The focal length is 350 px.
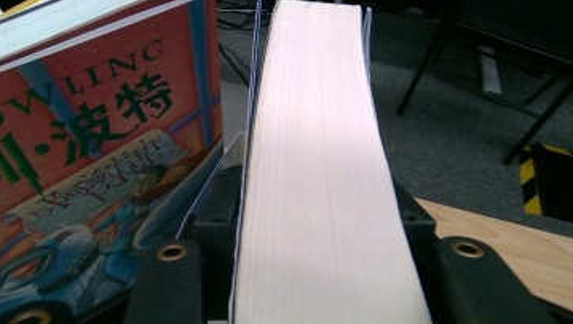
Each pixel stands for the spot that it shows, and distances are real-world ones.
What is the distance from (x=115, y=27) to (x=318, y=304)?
115mm

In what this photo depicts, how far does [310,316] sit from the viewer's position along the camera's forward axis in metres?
0.061

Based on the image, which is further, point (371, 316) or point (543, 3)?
point (543, 3)

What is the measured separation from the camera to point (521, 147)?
127.8cm

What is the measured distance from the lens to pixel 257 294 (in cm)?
6.3

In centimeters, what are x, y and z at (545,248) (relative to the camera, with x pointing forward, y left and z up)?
(35.6, -25.9, -8.7)

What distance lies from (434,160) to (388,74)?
1.633 ft

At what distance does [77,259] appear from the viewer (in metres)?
0.168

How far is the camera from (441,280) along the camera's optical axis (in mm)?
67

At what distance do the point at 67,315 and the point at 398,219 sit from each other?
65 millimetres

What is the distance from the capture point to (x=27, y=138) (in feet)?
0.389

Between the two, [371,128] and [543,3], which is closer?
[371,128]

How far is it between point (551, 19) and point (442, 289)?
4.763ft

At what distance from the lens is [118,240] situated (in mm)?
187

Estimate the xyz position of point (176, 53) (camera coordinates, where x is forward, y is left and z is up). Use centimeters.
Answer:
(14.6, 4.7, 4.6)

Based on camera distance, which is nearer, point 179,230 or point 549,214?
point 179,230

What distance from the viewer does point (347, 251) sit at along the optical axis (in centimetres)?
7.0

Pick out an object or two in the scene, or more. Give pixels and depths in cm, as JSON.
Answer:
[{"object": "orange illustrated cover", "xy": [94, 136], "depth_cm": 14.0}]
